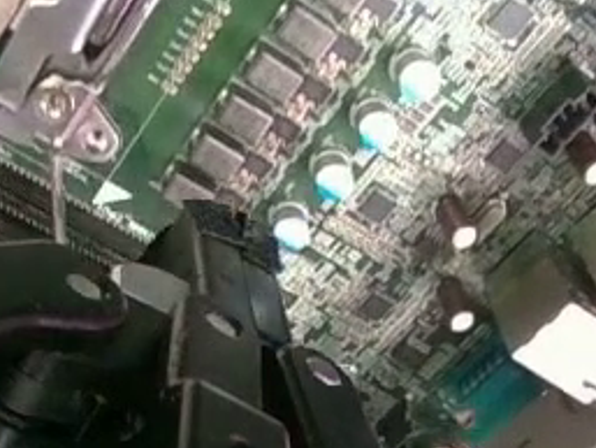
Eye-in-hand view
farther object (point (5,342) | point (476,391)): Point (476,391).
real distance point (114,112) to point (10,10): 3 centimetres.
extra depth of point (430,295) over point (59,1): 5 centimetres.
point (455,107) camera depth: 20 centimetres.
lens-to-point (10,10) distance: 17 centimetres.
